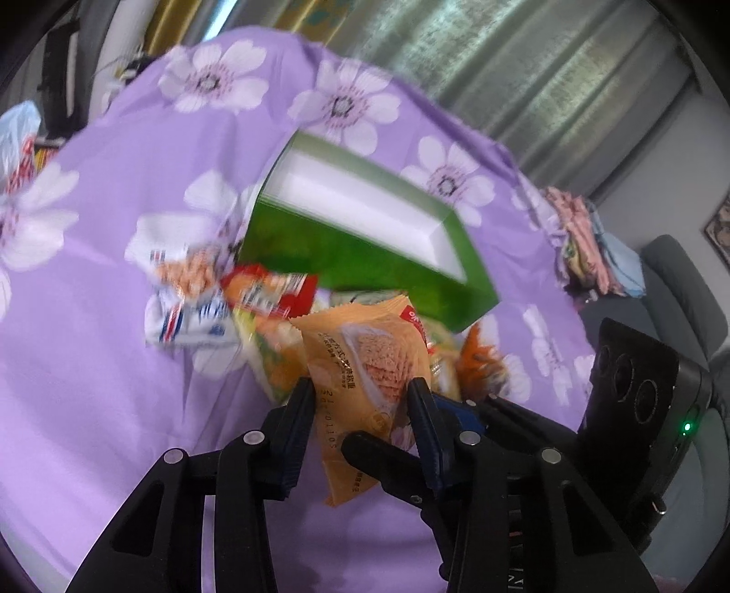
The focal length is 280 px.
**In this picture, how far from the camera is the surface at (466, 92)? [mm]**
About 726 millimetres from the camera.

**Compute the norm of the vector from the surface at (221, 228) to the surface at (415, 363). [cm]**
Roughly 19.7 centimetres.

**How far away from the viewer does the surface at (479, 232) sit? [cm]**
Around 56.5 centimetres.

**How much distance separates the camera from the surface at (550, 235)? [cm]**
I'd estimate 60.5 centimetres.

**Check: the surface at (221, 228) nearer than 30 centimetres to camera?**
Yes.

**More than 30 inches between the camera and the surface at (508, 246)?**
No.

